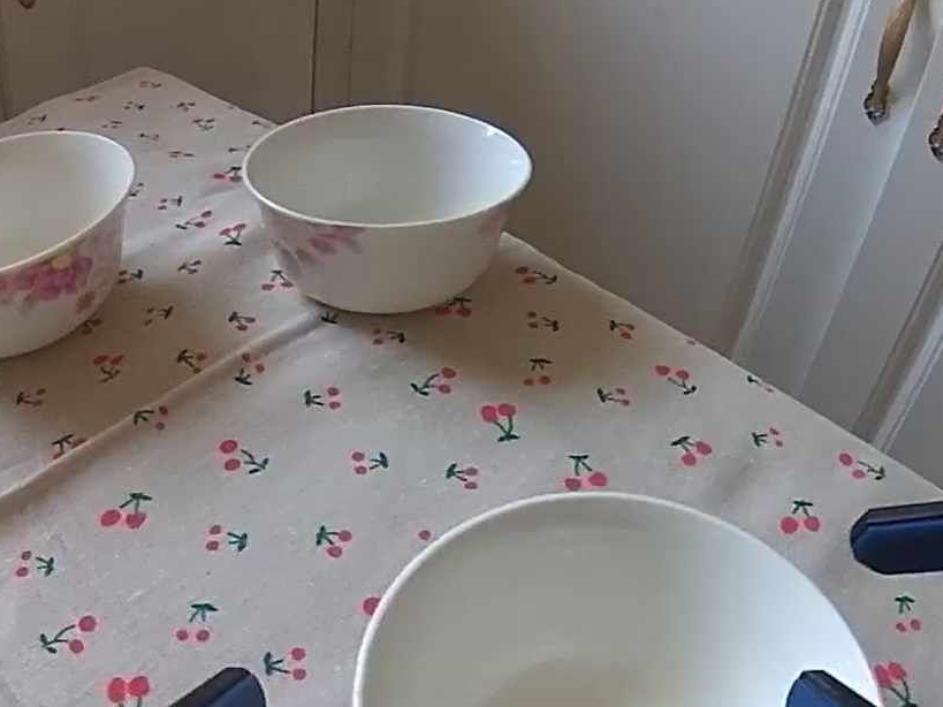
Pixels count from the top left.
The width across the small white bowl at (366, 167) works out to 9cm.
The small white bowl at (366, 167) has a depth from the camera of 35cm.
